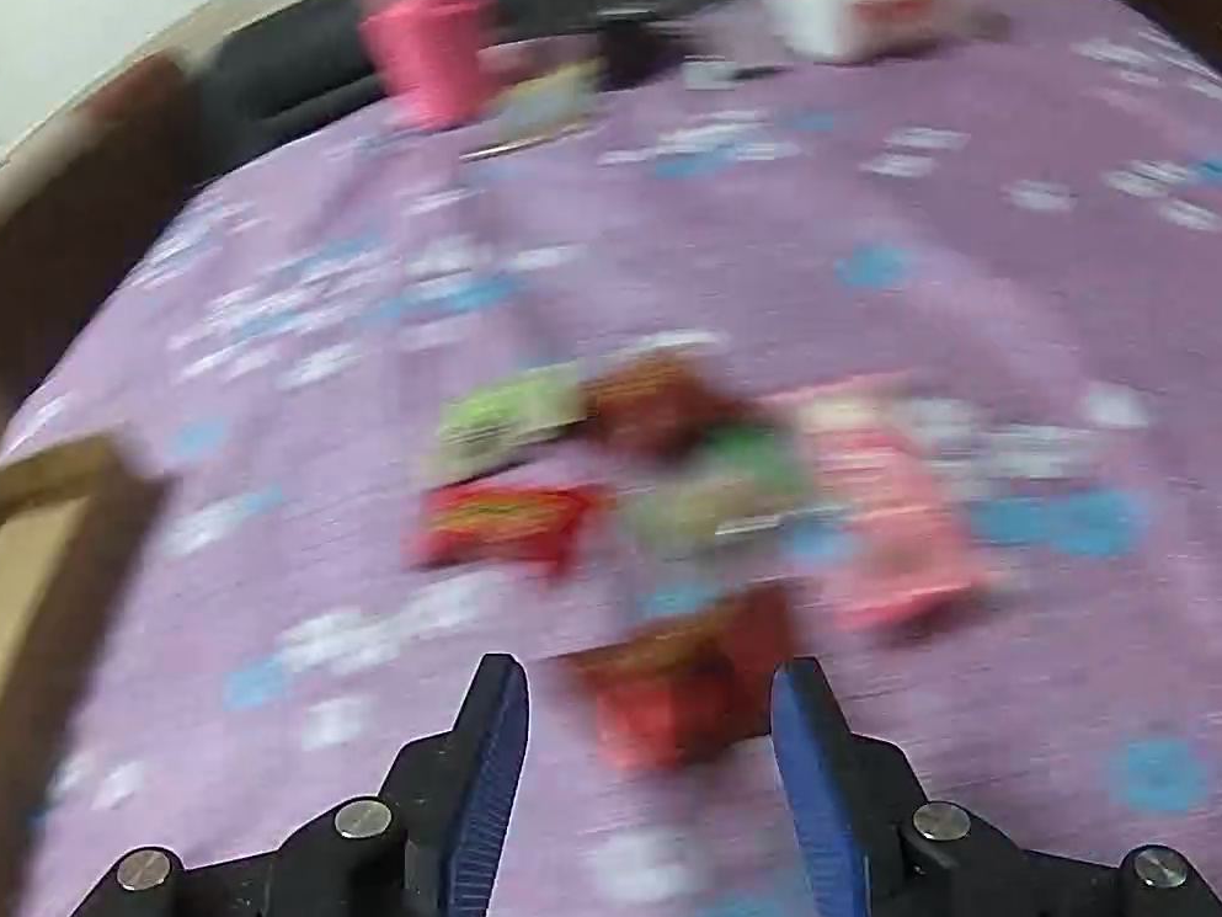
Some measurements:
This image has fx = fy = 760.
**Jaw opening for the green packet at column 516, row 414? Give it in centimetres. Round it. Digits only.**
3

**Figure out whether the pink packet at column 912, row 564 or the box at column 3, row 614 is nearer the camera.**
pink packet

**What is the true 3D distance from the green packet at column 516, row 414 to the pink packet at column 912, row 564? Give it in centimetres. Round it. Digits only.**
14

